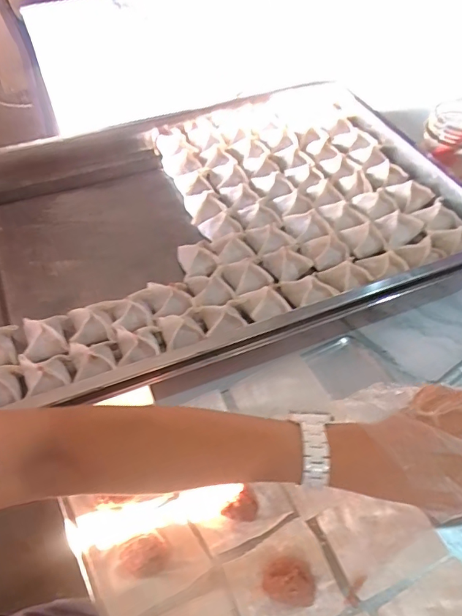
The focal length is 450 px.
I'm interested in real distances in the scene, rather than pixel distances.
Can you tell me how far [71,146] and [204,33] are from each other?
31.94 inches

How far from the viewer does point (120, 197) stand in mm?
604

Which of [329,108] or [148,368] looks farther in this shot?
[329,108]

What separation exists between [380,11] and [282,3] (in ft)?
0.832

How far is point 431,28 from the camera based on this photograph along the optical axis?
1278mm

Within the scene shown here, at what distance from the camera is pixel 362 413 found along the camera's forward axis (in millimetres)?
301

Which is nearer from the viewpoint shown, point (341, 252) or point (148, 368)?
point (148, 368)

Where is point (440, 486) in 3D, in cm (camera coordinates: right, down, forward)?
(12.3, 10.7, 26.4)

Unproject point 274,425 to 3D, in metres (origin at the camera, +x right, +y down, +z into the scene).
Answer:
(0.029, 0.079, 0.295)

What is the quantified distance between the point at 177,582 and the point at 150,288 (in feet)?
0.901

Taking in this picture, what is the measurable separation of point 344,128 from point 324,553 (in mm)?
554

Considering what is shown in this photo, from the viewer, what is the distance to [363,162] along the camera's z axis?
626 mm

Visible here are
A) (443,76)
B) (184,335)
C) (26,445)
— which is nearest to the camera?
(26,445)

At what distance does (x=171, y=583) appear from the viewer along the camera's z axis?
1.098 ft

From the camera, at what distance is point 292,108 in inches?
28.35

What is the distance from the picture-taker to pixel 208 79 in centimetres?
147.4

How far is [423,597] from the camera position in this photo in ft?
1.093

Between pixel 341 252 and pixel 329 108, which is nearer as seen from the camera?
pixel 341 252

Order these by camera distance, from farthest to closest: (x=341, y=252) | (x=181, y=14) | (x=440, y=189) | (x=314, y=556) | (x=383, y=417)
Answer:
(x=181, y=14) > (x=440, y=189) > (x=341, y=252) > (x=314, y=556) > (x=383, y=417)

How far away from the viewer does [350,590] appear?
0.336 meters

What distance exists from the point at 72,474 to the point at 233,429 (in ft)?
0.354

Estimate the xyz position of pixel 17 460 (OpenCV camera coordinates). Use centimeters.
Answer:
(-13.0, 9.3, 25.7)

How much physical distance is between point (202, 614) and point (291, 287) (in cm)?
31.0
